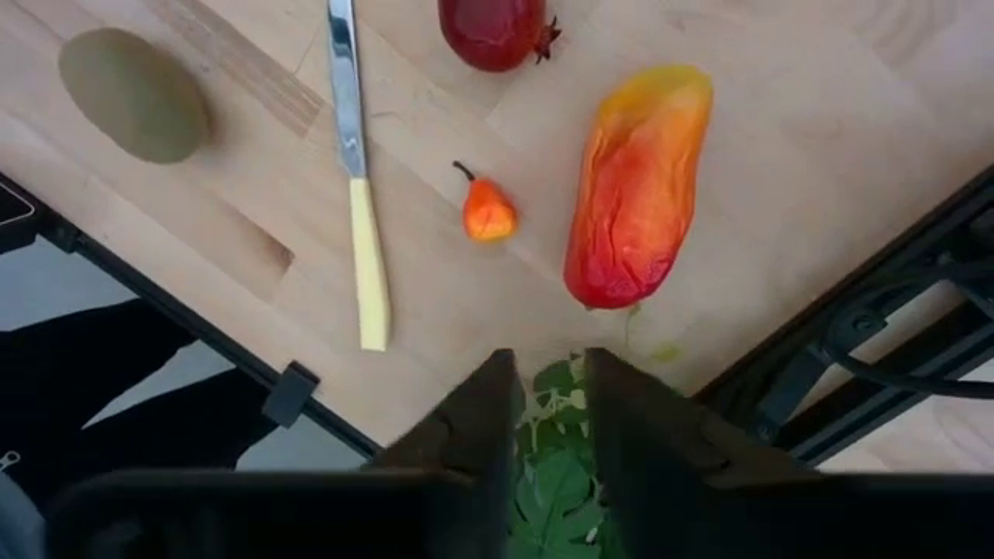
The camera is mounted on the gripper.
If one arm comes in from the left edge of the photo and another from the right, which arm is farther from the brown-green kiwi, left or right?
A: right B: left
A

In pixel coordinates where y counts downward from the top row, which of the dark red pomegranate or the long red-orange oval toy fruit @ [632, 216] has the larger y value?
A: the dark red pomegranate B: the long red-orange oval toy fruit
B

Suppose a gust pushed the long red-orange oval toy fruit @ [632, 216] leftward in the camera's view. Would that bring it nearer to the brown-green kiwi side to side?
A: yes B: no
A

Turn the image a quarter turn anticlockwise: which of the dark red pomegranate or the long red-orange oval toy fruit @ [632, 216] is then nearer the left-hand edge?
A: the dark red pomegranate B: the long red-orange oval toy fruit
A

